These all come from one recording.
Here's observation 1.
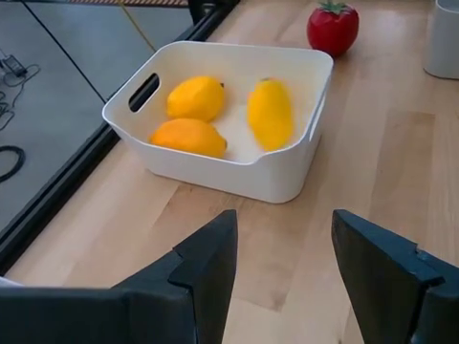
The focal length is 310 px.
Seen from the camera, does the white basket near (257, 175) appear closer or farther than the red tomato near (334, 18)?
closer

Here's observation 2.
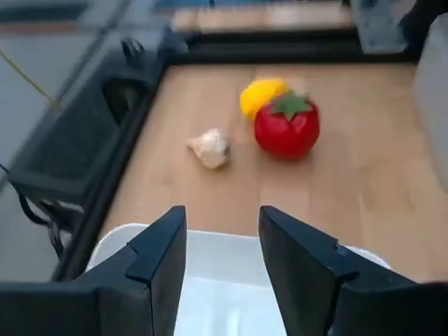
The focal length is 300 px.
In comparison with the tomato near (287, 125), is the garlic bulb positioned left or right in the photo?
left

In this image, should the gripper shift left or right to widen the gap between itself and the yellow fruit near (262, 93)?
left

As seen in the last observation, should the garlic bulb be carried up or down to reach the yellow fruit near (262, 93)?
up

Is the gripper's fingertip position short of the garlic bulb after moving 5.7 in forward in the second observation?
yes

